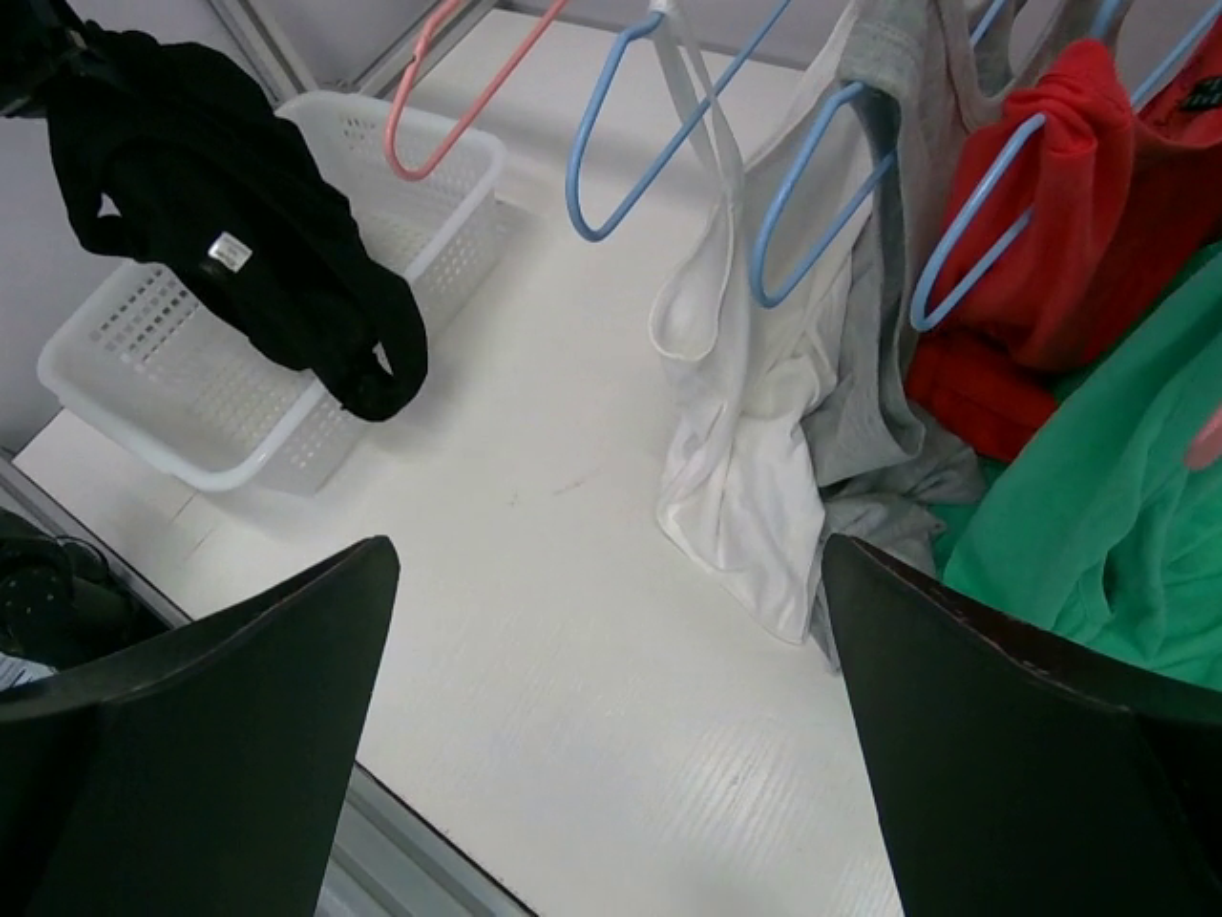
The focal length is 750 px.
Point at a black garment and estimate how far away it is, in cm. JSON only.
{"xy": [188, 151], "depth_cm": 45.2}
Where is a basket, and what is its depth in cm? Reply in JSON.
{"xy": [142, 363], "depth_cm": 64.4}
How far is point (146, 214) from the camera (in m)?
0.453
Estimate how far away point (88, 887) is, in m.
0.068
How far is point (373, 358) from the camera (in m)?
0.524
